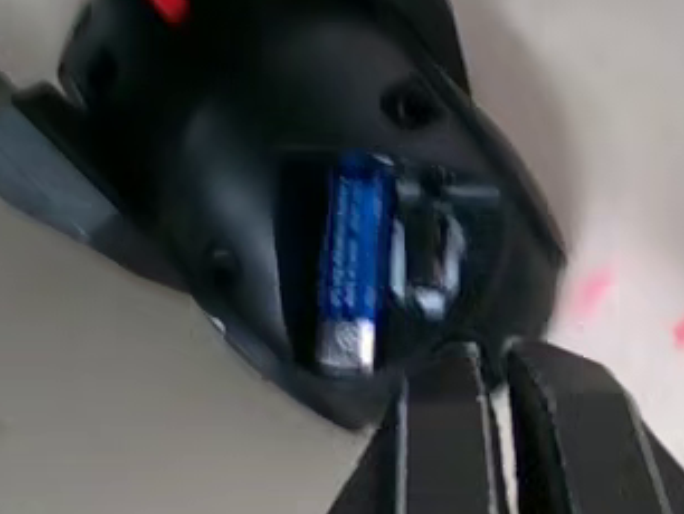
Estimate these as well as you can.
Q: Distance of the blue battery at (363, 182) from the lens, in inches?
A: Maybe 6.1 in.
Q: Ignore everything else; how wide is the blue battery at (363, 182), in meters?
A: My estimate is 0.012 m.
